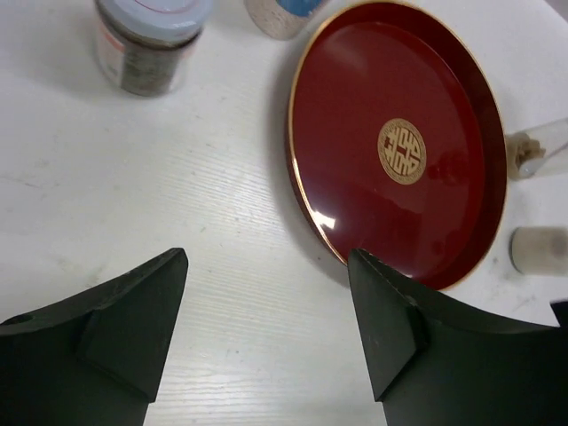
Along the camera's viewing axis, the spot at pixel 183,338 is 260 millimeters out.
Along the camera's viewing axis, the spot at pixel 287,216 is 307 millimeters out.
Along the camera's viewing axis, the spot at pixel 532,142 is 420 millimeters out.
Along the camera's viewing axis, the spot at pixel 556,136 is 397 millimeters out.
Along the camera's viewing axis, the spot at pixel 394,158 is 362 millimeters out.
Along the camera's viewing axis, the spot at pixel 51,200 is 229 millimeters out.
